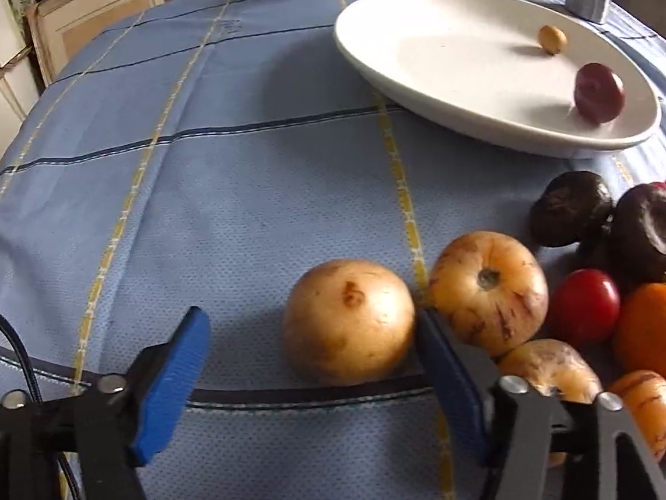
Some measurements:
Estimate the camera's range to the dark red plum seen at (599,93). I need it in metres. ~0.16 metres
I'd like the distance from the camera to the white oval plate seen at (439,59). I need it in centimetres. ~24 centimetres
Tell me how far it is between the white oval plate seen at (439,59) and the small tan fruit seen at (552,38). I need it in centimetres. ~11 centimetres
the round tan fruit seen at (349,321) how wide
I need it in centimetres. ~4 centimetres
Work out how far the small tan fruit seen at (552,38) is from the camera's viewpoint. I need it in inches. ~9 inches
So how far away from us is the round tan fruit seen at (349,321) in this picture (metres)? ~0.10 metres
